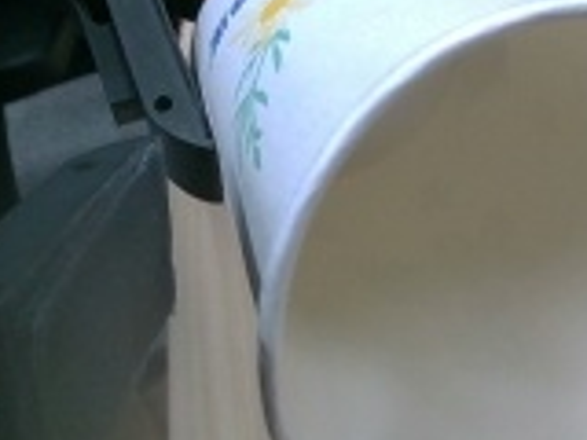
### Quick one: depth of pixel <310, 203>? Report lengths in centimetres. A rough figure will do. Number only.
7

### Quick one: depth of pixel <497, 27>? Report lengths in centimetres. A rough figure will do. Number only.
7

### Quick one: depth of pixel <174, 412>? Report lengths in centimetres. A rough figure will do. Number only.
27

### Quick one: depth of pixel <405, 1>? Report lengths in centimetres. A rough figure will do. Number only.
8

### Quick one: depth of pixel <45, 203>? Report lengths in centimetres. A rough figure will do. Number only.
8

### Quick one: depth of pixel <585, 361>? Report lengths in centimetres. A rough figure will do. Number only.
11

